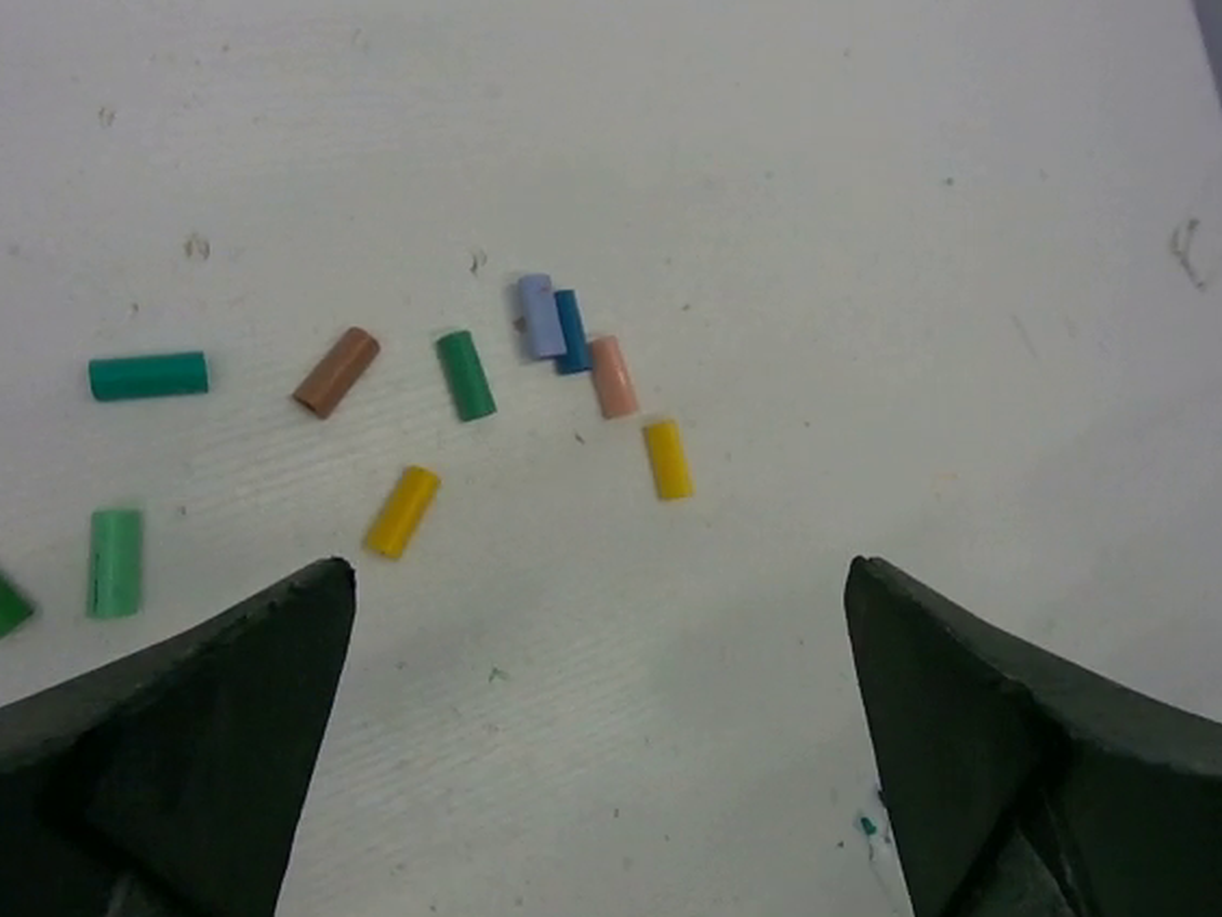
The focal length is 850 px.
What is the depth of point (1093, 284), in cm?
47.4
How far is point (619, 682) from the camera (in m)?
0.312
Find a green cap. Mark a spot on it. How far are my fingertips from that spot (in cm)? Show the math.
Where the fingertips would meet: at (611, 574), depth ≈ 14.8 cm
Green cap: at (117, 526), depth ≈ 23.8 cm
Ahead = object depth - fingertip depth = 23.8 - 14.8 = 9.0 cm
Right of the fingertips ≈ -14.6 cm
Down from the fingertips ≈ 0.2 cm
Distance = sqrt(ahead^2 + right^2 + down^2) = sqrt(9.0^2 + (-14.6)^2 + 0.2^2) = 17.2 cm
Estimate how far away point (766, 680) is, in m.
0.342
